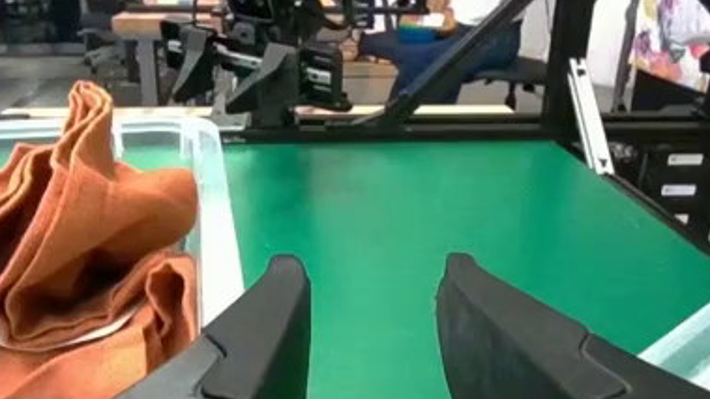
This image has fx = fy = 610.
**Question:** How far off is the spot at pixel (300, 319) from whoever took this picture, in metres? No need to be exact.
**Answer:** Maybe 0.08 metres.

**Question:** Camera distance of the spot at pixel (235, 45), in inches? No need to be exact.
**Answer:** Somewhere near 21 inches.

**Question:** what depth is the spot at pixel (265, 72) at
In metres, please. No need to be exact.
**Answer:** Around 0.51 metres.

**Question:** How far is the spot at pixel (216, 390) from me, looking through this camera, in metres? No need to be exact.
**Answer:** The camera is 0.06 metres from the spot at pixel (216, 390).

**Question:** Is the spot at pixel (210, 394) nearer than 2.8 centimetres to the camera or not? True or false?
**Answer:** False.

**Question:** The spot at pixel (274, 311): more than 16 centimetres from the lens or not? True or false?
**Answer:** False.

